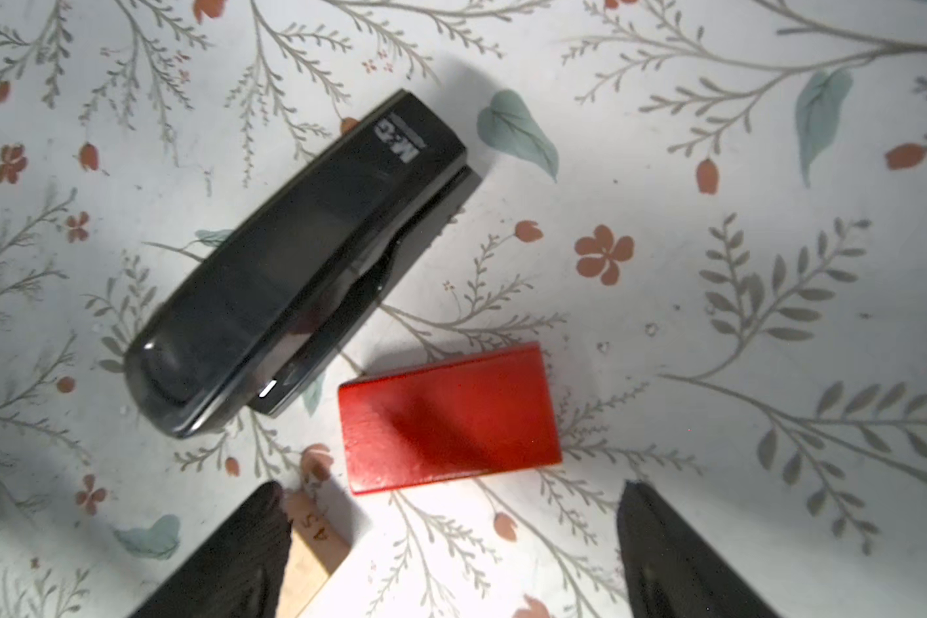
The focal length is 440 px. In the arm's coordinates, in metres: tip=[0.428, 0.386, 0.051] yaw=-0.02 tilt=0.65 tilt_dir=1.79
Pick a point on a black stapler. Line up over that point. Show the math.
Black stapler: at (269, 305)
Spot straight below the gripper: (475, 475)
Gap right in the image ~ -0.045 m
Gap up in the image ~ 0.040 m
Image right, in the arm's axes = (cos(yaw), sin(yaw)) = (cos(-0.02), sin(-0.02)) = (1.000, -0.020)
Image up, in the arm's axes = (-sin(yaw), cos(yaw)) = (0.020, 1.000)
Move = gap right * image right + gap up * image up = -0.045 * (1.000, -0.020) + 0.040 * (0.020, 1.000) = (-0.044, 0.041) m
Goal = tip + move = (0.428, 0.386) + (-0.044, 0.041) = (0.384, 0.427) m
Distance to move = sqrt((-0.044)**2 + 0.041**2) = 0.060 m
Lined up already (within 0.02 m)? 0.060 >= 0.02, so no
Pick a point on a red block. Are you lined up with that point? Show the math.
Red block: at (461, 417)
Spot straight below the gripper: (475, 475)
Gap right in the image ~ -0.004 m
Gap up in the image ~ 0.014 m
Image right, in the arm's axes = (cos(yaw), sin(yaw)) = (cos(-0.02), sin(-0.02)) = (1.000, -0.020)
Image up, in the arm's axes = (-sin(yaw), cos(yaw)) = (0.020, 1.000)
Move = gap right * image right + gap up * image up = -0.004 * (1.000, -0.020) + 0.014 * (0.020, 1.000) = (-0.004, 0.014) m
Goal = tip + move = (0.428, 0.386) + (-0.004, 0.014) = (0.424, 0.400) m
Distance to move = sqrt((-0.004)**2 + 0.014**2) = 0.015 m
Lined up (within 0.02 m)? 0.015 < 0.02, so yes
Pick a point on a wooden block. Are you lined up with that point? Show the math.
Wooden block: at (316, 551)
Spot straight below the gripper: (475, 475)
Gap right in the image ~ -0.047 m
Gap up in the image ~ -0.023 m
Image right, in the arm's axes = (cos(yaw), sin(yaw)) = (cos(-0.02), sin(-0.02)) = (1.000, -0.020)
Image up, in the arm's axes = (-sin(yaw), cos(yaw)) = (0.020, 1.000)
Move = gap right * image right + gap up * image up = -0.047 * (1.000, -0.020) + (-0.023) * (0.020, 1.000) = (-0.047, -0.022) m
Goal = tip + move = (0.428, 0.386) + (-0.047, -0.022) = (0.381, 0.364) m
Distance to move = sqrt((-0.047)**2 + (-0.022)**2) = 0.052 m
Lined up (within 0.02 m)? 0.052 >= 0.02, so no
